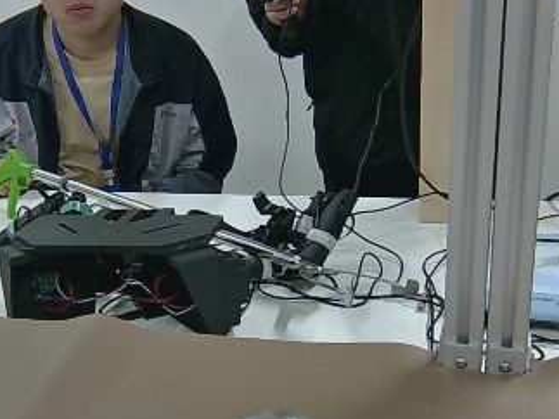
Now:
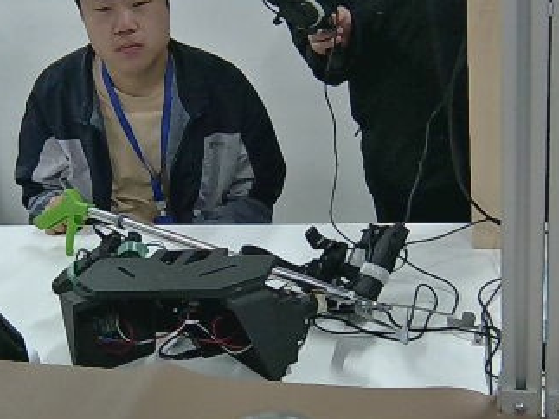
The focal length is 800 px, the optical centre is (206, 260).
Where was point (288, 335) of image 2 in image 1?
[231, 297]
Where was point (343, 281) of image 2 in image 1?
[289, 247]
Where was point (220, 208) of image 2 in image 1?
[169, 180]
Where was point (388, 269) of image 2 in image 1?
[335, 235]
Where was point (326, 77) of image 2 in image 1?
[280, 48]
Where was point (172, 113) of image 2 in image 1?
[123, 80]
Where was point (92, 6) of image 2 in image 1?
out of view
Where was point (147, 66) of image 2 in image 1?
[99, 29]
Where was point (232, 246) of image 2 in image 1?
[179, 209]
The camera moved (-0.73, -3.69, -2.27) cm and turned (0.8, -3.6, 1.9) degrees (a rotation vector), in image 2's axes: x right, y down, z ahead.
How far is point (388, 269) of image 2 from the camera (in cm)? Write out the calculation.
In image 1: (335, 235)
Lens distortion: small
With the camera's turn undone = (335, 235) rotated by (-0.8, 3.6, -1.9) degrees = (386, 241)
Parallax in y = 241 - 269 = -28 px
Pixels from centre = 241 - 260 = -19 px
Depth = (focal length * move down - pixels from centre * move ahead) / parallax = (800 * (-3.69) - (-19) * (-2.27)) / (-28) = (-2952 - 43.13) / (-28) = -2995.13 / (-28) = 107.0 cm
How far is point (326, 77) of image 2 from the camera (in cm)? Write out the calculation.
In image 1: (280, 48)
Lens distortion: small
With the camera's turn undone = (280, 48) rotated by (-0.8, 3.6, -1.9) degrees = (324, 55)
Parallax in y = 55 - 77 = -22 px
Pixels from centre = 55 - 260 = -205 px
Depth = (focal length * move down - pixels from centre * move ahead) / parallax = (800 * (-3.69) - (-205) * (-2.27)) / (-22) = (-2952 - 465.35) / (-22) = -3417.35 / (-22) = 155.3 cm
